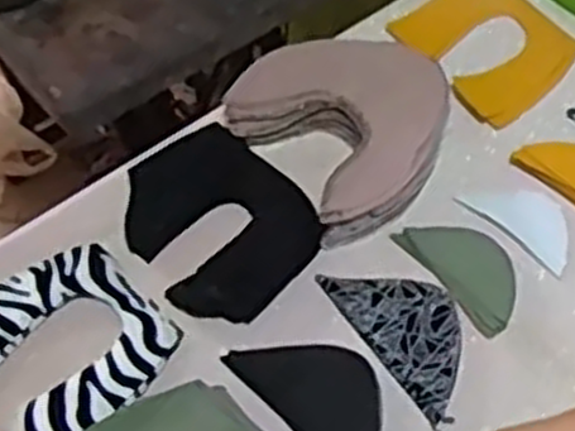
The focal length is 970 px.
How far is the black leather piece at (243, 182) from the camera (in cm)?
77.5
